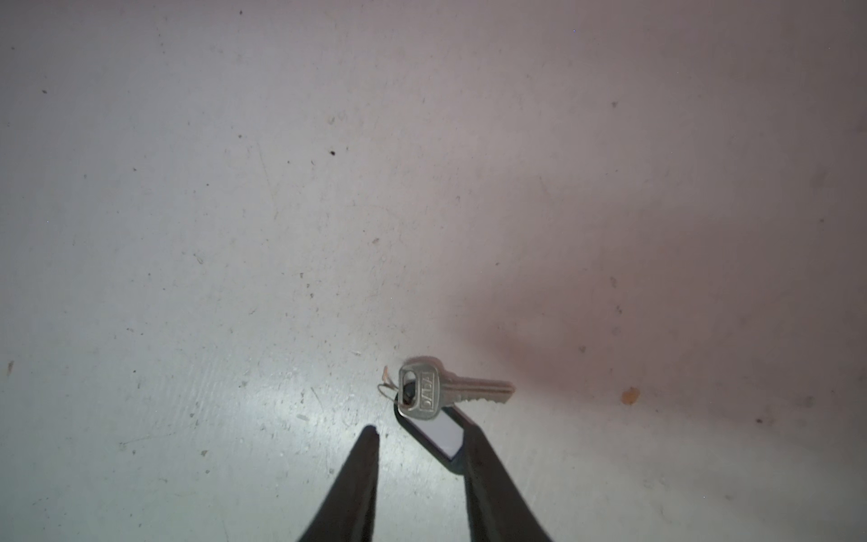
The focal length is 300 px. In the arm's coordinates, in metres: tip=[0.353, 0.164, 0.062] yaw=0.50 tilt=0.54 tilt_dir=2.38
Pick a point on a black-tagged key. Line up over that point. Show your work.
Black-tagged key: at (431, 392)
Spot straight below the gripper: (431, 387)
Gap right in the picture ~ 0.000 m
Gap up in the picture ~ -0.002 m
Picture right, in the arm's axes = (cos(yaw), sin(yaw)) = (cos(0.50), sin(0.50)) = (0.878, 0.479)
Picture up, in the arm's axes = (-sin(yaw), cos(yaw)) = (-0.479, 0.878)
Move = gap right * picture right + gap up * picture up = 0.000 * (0.878, 0.479) + (-0.002) * (-0.479, 0.878) = (0.001, -0.002) m
Goal = tip + move = (0.353, 0.164) + (0.001, -0.002) = (0.354, 0.162) m
Distance to move = sqrt(0.001**2 + (-0.002)**2) = 0.002 m
Already lined up (within 0.02 m)? 0.002 < 0.02, so yes
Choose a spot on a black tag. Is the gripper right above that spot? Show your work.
Black tag: at (440, 434)
Spot straight below the gripper: (431, 387)
Gap right in the picture ~ 0.005 m
Gap up in the picture ~ -0.021 m
Picture right, in the arm's axes = (cos(yaw), sin(yaw)) = (cos(0.50), sin(0.50)) = (0.878, 0.479)
Picture up, in the arm's axes = (-sin(yaw), cos(yaw)) = (-0.479, 0.878)
Move = gap right * picture right + gap up * picture up = 0.005 * (0.878, 0.479) + (-0.021) * (-0.479, 0.878) = (0.014, -0.016) m
Goal = tip + move = (0.353, 0.164) + (0.014, -0.016) = (0.367, 0.148) m
Distance to move = sqrt(0.014**2 + (-0.016)**2) = 0.021 m
Lined up (within 0.02 m)? 0.021 >= 0.02, so no
